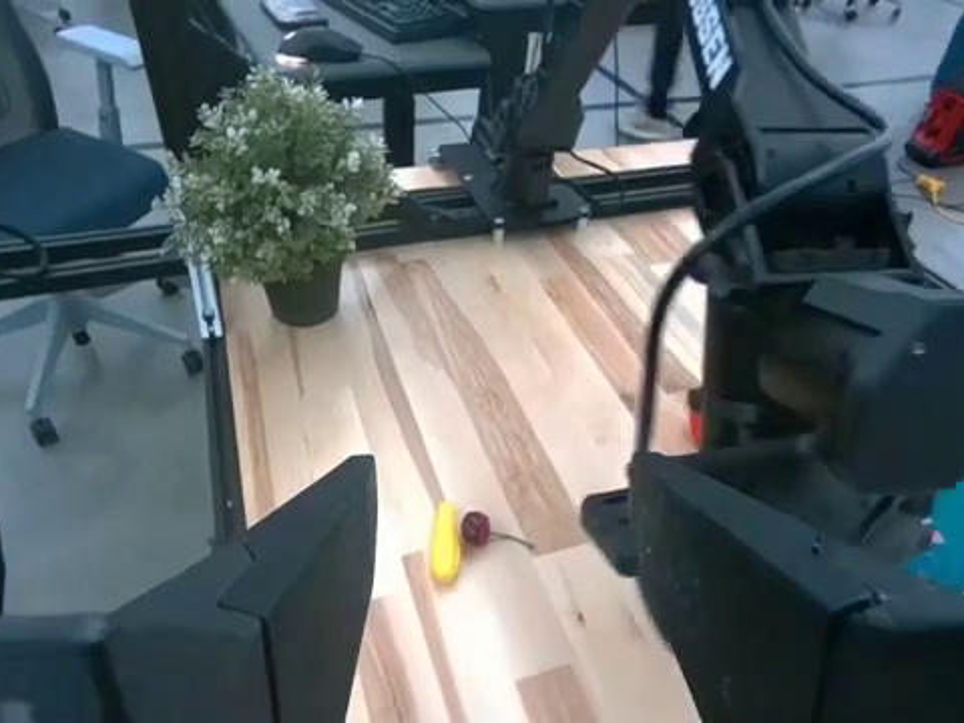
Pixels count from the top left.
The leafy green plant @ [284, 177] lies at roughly 48.8 centimeters from the camera.
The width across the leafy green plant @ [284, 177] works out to 14.4 centimeters.
